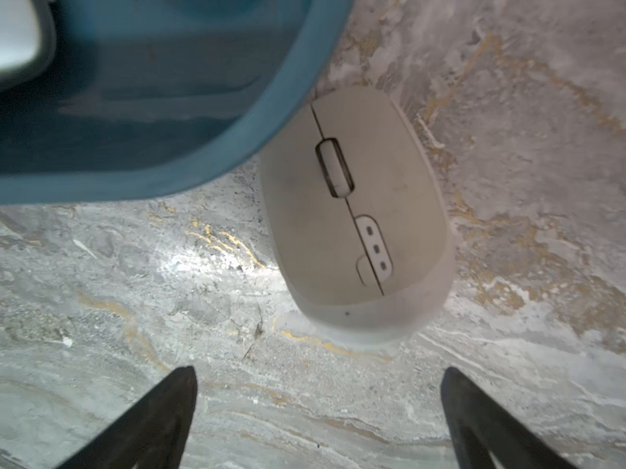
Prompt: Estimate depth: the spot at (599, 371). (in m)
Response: ~0.138 m

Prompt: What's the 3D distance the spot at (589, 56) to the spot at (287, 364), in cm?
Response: ~18.5 cm

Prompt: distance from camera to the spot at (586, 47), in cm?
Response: ~9.2 cm

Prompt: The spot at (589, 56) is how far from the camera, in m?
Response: ~0.093 m

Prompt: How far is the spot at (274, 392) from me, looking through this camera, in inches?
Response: ~6.4 in

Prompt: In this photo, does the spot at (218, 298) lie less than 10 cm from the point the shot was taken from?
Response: no

